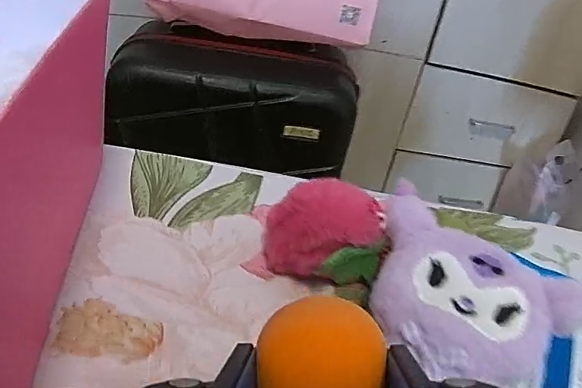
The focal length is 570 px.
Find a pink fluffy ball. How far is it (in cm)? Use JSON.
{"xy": [320, 218], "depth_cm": 23.5}
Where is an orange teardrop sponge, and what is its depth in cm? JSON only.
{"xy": [320, 352], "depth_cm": 13.4}
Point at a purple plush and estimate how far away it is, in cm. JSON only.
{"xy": [471, 314], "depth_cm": 20.7}
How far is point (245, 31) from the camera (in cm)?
73.4
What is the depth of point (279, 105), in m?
0.723
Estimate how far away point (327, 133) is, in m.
0.754
